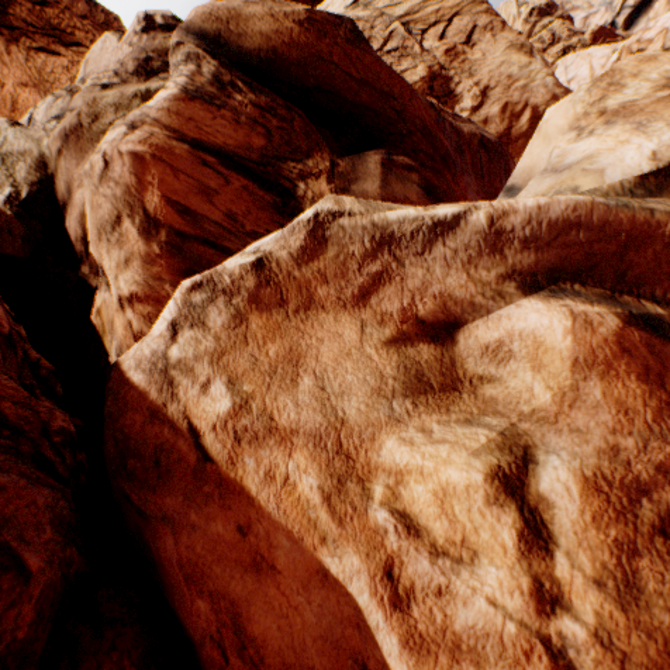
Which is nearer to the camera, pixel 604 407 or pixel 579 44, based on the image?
pixel 604 407

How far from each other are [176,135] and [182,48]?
10.00ft

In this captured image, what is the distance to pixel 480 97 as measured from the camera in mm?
33709

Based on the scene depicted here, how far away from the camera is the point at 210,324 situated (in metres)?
5.33

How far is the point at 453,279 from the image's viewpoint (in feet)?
15.8

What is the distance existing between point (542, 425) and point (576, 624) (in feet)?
5.67

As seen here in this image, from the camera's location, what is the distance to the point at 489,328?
466cm

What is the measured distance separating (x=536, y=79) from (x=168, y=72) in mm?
29789

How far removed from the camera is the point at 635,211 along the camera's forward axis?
4.21 m

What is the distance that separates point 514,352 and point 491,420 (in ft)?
2.31

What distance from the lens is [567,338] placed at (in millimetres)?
4071

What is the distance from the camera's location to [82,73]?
1564 centimetres

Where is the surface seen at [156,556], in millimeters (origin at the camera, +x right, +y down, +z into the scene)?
(-2044, 2556, 5012)

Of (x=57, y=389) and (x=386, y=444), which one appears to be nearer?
(x=386, y=444)

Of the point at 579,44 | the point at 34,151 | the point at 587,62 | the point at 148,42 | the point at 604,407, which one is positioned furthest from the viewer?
the point at 579,44

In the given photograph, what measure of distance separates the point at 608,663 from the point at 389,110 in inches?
432

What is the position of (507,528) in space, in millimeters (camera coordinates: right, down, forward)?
(1611, 1821, 4131)

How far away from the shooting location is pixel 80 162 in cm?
1073

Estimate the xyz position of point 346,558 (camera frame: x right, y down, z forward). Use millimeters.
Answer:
(122, 2293, 4485)

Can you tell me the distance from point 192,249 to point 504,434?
5.91 metres

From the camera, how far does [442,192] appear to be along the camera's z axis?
10583mm

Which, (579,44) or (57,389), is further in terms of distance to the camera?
(579,44)

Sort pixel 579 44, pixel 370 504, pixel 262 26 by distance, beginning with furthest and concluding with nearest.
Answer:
pixel 579 44 > pixel 262 26 > pixel 370 504
